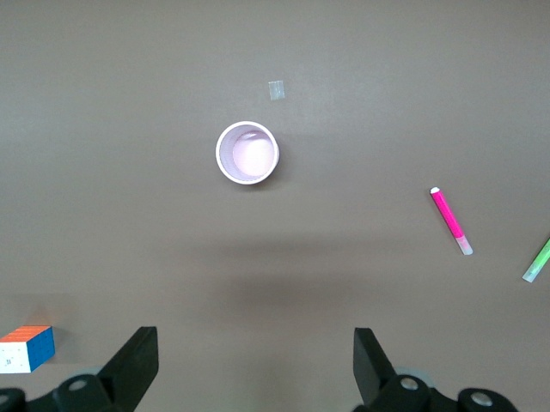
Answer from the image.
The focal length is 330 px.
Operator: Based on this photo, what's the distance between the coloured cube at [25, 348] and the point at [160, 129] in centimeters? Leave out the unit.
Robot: 46.2
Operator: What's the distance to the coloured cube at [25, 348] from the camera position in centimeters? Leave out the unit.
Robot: 59.1
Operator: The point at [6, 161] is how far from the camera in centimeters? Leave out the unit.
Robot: 60.3
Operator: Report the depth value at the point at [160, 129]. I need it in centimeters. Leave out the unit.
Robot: 57.9
